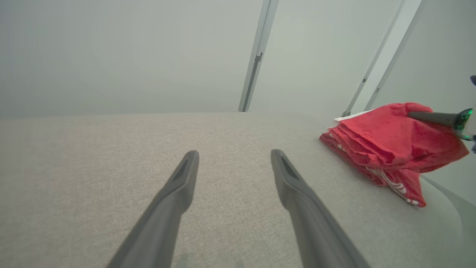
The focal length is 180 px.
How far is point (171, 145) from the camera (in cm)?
27.2
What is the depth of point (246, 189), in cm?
22.6
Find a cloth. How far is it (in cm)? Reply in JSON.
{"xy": [395, 146], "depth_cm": 29.6}
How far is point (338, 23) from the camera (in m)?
0.87
